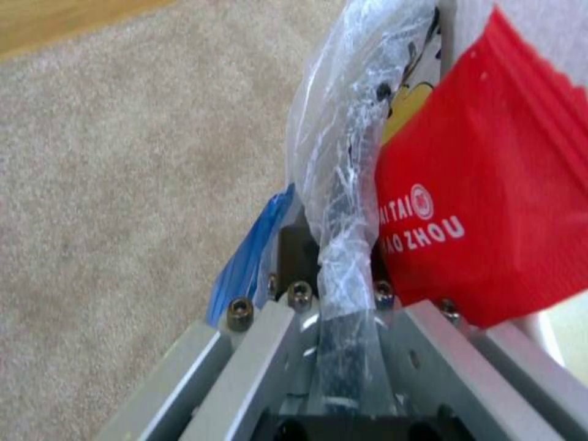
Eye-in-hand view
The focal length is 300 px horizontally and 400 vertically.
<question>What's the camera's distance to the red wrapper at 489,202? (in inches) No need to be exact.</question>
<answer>It's about 3 in away.</answer>
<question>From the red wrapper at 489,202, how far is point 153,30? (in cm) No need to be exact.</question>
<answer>Around 68 cm, point to point.</answer>
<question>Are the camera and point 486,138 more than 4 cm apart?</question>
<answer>Yes</answer>
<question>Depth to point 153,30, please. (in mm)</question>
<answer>Around 595 mm.</answer>
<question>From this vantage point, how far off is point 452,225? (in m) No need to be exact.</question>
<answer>About 0.09 m.</answer>
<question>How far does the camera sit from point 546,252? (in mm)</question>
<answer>Point 546,252 sits about 68 mm away.</answer>
